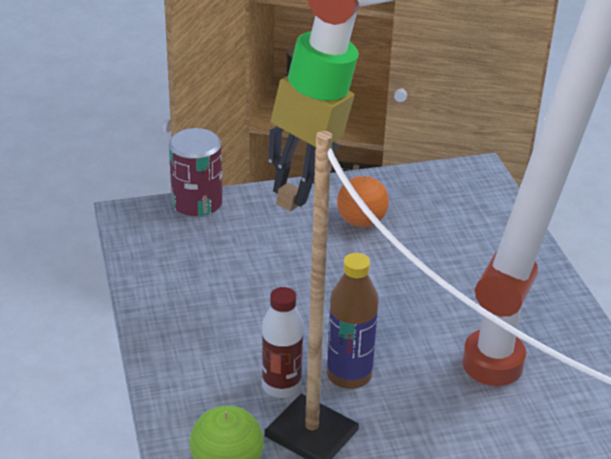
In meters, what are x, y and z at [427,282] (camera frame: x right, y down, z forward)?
(0.165, 0.072, 1.592)

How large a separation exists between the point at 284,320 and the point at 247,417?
0.402 ft

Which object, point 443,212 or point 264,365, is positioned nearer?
point 264,365

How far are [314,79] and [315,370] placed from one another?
32.6cm

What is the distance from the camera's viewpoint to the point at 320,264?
120.3 centimetres

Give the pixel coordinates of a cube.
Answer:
(287, 197)

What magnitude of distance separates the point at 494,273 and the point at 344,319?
0.181 metres

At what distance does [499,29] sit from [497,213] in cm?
71.8

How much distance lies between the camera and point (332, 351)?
140.5 cm

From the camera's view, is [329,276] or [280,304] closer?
[280,304]

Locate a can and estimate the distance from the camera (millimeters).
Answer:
[196, 172], 1643 millimeters

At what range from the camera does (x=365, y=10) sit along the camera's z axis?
7.811 feet

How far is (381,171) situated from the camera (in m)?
1.801

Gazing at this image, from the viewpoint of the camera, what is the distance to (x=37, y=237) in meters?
2.813

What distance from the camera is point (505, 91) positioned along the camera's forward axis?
7.891ft

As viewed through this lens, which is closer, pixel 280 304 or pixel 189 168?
pixel 280 304

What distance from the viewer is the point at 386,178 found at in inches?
70.36

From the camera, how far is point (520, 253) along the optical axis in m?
1.323

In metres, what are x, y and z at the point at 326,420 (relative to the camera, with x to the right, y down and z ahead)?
(0.025, 0.221, 1.364)
